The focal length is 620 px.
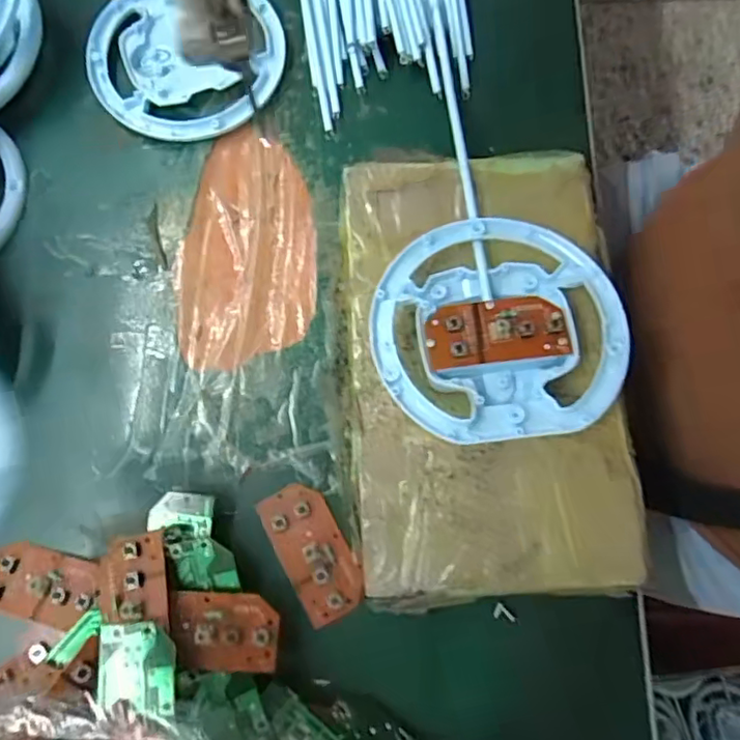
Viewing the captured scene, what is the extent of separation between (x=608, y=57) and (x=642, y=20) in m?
0.113

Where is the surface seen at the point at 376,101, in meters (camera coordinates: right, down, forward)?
(0.004, -0.149, 0.341)

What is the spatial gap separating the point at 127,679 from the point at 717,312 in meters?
0.341

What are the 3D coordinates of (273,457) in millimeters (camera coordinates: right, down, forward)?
(-46, 41, 290)

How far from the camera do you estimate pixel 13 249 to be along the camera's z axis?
12.60 inches

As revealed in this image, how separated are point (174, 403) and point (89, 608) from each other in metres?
0.096

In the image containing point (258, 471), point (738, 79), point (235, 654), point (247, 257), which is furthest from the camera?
point (738, 79)

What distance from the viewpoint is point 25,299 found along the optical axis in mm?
315

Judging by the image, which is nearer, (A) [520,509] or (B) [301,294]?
(A) [520,509]

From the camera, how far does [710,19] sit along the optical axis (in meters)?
1.244

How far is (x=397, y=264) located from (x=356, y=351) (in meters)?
0.043

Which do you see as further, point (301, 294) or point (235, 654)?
point (301, 294)

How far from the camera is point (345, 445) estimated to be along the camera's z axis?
27.8 centimetres

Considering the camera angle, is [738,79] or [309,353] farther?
[738,79]

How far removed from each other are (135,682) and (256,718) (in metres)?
0.049

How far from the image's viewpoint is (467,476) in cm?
26.6

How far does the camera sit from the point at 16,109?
1.110 ft

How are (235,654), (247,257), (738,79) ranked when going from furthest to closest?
(738,79)
(247,257)
(235,654)

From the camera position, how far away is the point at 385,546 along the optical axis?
257 mm

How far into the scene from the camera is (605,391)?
0.248 metres

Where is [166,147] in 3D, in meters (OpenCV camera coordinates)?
(-0.111, -0.121, 0.334)

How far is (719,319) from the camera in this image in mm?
344

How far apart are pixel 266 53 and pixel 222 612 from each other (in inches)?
11.56
